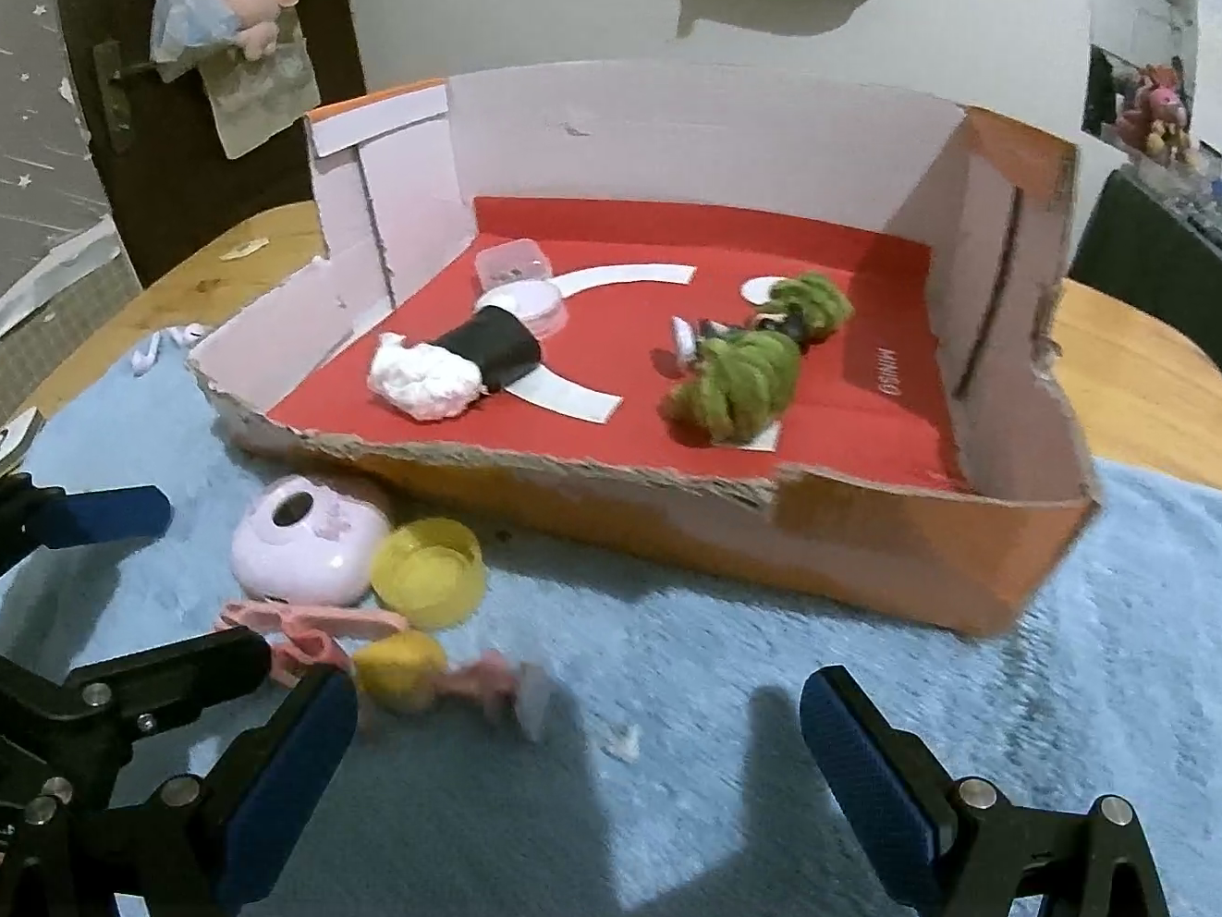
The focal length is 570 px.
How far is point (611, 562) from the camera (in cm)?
15.6
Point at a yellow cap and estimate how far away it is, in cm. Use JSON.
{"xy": [428, 574], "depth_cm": 14.4}
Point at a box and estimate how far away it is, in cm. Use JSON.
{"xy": [669, 157], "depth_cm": 24.9}
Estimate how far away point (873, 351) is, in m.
0.21
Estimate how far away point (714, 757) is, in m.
0.12
